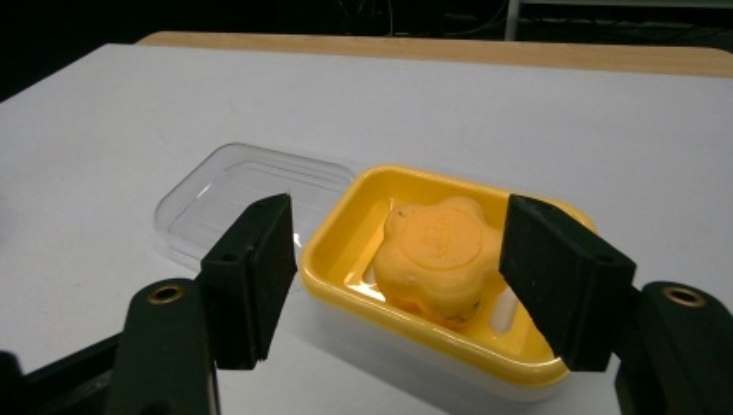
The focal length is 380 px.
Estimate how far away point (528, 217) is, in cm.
8.8
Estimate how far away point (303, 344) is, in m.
0.196
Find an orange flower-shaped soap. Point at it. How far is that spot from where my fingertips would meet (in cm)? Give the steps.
Where the fingertips would meet: pixel (395, 229), depth ≈ 11.2 cm
Orange flower-shaped soap: pixel (436, 251), depth ≈ 16.6 cm
Forward = object depth - fingertip depth = 16.6 - 11.2 = 5.4 cm
Right of the fingertips ≈ 2.2 cm
Down from the fingertips ≈ 1.3 cm
Total distance = √(forward² + right² + down²) = √(5.4² + 2.2² + 1.3²) = 6.0 cm
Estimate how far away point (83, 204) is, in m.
0.312
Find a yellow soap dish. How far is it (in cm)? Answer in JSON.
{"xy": [346, 220], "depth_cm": 21.1}
